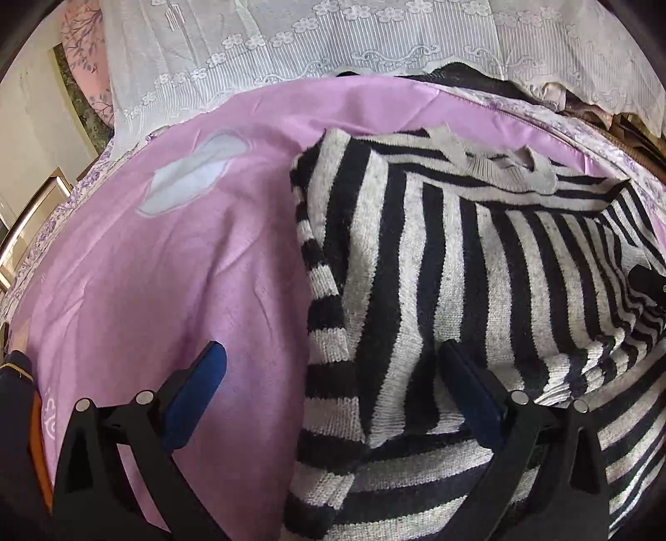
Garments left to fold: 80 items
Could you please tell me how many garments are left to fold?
80 items
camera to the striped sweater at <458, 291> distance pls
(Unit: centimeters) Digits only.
11.0
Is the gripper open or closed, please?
It is open.
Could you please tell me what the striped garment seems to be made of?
It seems to be made of a soft knitted fabric.
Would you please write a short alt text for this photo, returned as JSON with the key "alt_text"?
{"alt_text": "A striped top lying on a pinkish-purple sheet, with two dark gripper fingers in the foreground."}
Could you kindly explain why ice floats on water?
Ice floats because it is less dense than liquid water.
